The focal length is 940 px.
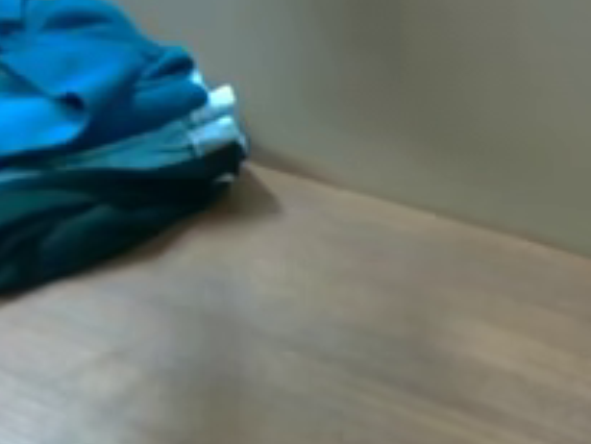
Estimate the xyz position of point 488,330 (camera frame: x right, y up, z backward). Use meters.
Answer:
(0.114, -0.063, -0.542)

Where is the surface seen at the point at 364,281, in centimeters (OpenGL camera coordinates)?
(4.6, -3.8, -60.5)

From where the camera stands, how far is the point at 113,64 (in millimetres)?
672

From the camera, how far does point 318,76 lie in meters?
0.745

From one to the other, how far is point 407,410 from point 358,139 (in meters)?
0.317

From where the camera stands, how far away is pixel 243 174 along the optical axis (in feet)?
2.562

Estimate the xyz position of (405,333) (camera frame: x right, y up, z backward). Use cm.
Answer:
(6.4, -6.4, -53.9)

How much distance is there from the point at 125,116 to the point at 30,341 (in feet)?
0.604

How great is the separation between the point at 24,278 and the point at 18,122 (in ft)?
0.356

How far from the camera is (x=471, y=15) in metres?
0.647

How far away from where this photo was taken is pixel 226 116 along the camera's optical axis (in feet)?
2.290

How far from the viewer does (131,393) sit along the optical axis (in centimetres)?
48.4

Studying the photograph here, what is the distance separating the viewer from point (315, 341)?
53.2 centimetres

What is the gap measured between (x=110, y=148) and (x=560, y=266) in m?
0.307

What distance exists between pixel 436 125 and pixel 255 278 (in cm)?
18.7

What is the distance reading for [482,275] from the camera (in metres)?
0.611

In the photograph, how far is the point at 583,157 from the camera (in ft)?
2.044
